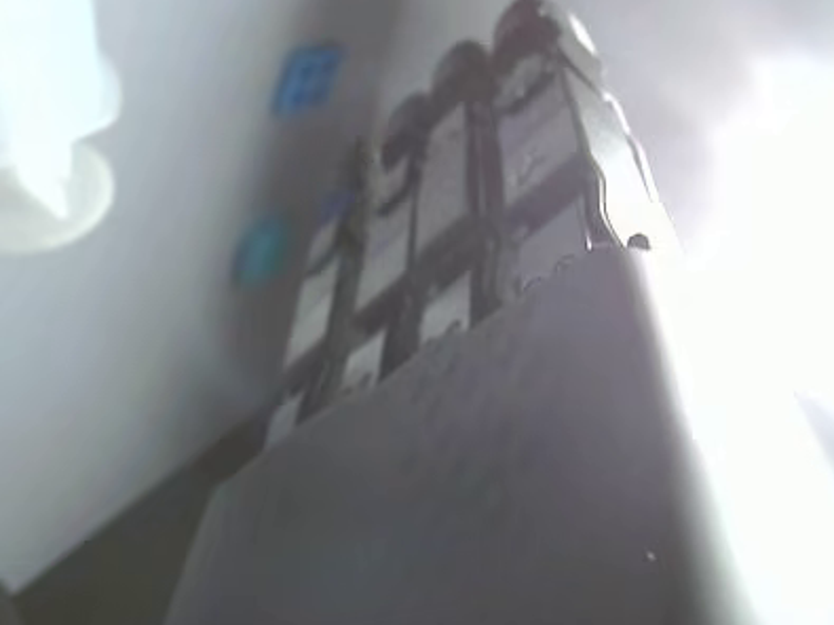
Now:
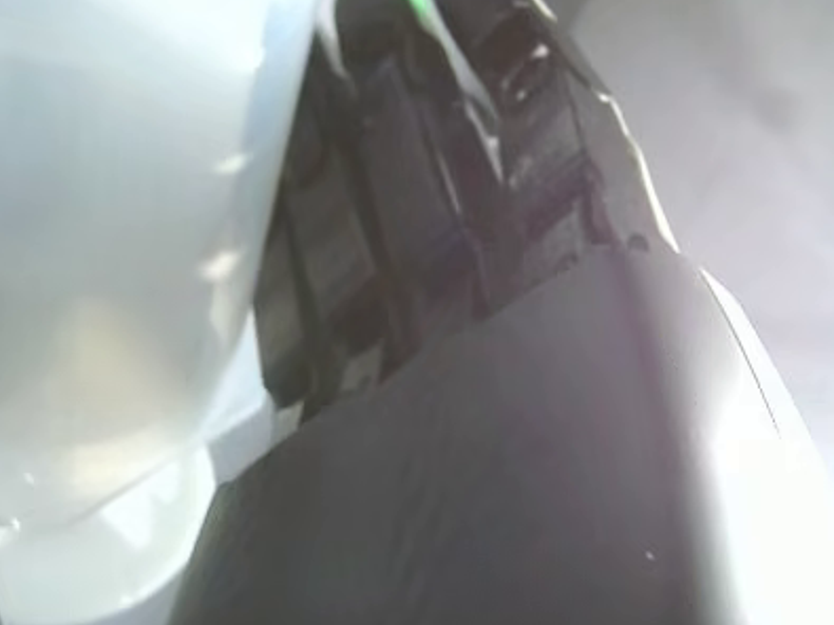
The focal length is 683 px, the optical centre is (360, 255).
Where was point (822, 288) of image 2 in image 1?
[613, 70]
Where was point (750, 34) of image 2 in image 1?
out of view
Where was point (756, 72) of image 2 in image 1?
out of view
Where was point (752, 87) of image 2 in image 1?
out of view
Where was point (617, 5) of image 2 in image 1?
out of view
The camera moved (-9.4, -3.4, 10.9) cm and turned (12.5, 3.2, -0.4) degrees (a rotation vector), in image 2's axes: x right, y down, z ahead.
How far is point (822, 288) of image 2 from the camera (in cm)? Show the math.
In image 1: (613, 70)
Lens distortion: small
Corrected for the turn = (613, 70) rotated by (-12.5, -3.2, 0.4) degrees = (564, 227)
Disparity in x = 564 - 822 = -258 px
Pixels from centre = 564 - 360 = 204 px
Depth = (focal length × move right - pixels from centre × move ahead) / disparity = (683 × (-9.4) - 204 × 10.9) / (-258) = (-6420.2 - 2223.6) / (-258) = -8643.8 / (-258) = 33.5 cm
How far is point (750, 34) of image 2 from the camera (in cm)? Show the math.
In image 1: out of view, so can't triangulate
Estimated depth ≈ 31.3 cm
